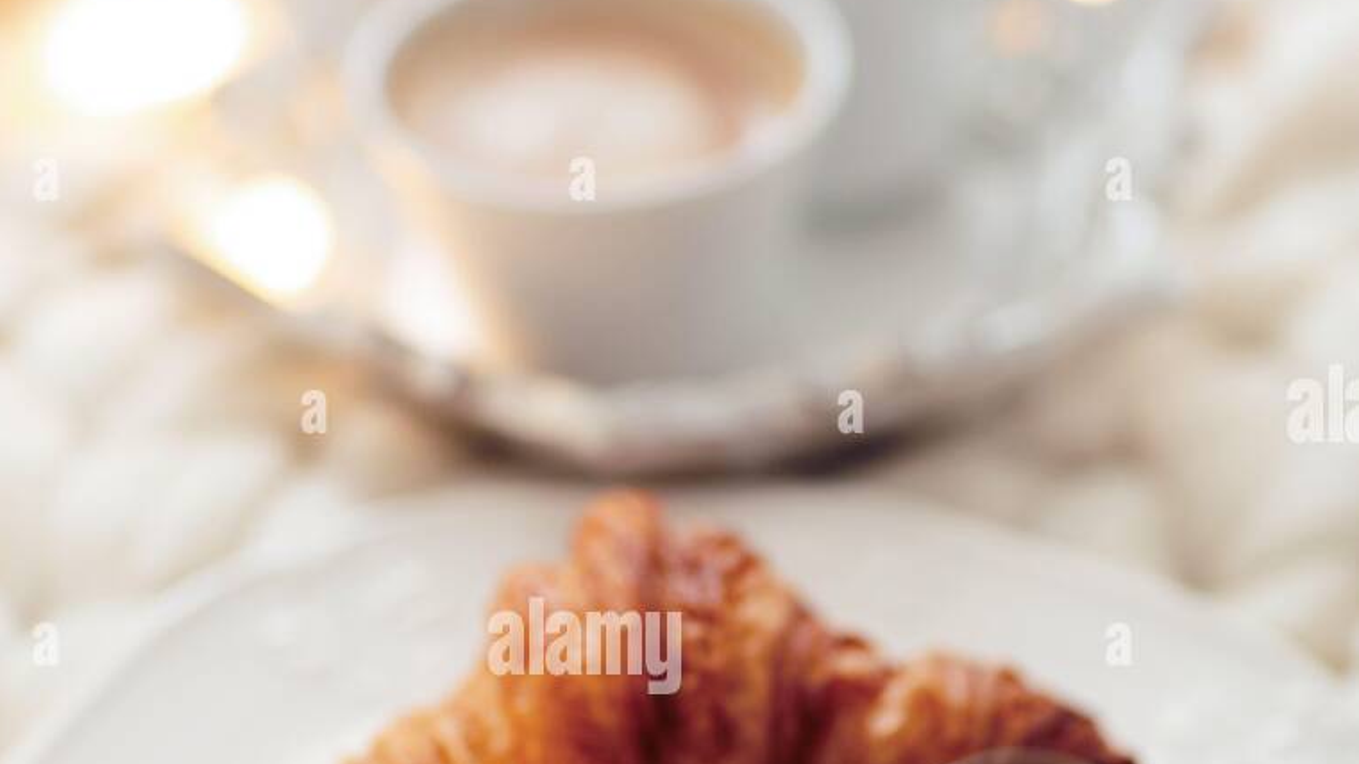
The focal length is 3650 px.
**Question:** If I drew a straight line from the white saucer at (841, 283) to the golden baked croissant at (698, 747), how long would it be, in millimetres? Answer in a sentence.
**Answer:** The Euclidean distance from the white saucer at (841, 283) to the golden baked croissant at (698, 747) measures 187 millimetres.

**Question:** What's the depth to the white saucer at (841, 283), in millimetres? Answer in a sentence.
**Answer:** Looking through the camera, the white saucer at (841, 283) is about 750 millimetres away.

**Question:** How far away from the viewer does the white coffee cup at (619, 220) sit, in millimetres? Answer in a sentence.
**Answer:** The depth of the white coffee cup at (619, 220) is 696 millimetres.

